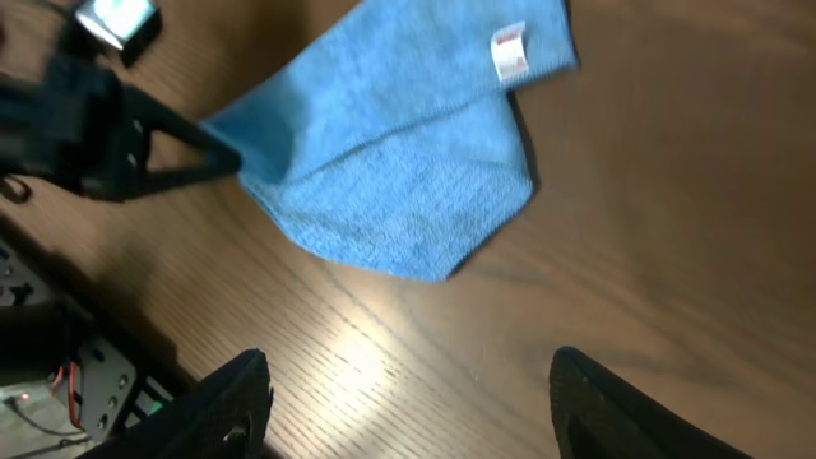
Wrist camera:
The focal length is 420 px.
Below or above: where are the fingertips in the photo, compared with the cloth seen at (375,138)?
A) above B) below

B)

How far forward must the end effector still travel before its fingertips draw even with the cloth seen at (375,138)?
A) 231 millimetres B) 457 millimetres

A)

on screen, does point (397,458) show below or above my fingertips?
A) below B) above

A)

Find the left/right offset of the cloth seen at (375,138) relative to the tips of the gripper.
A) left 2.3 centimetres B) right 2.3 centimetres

A)

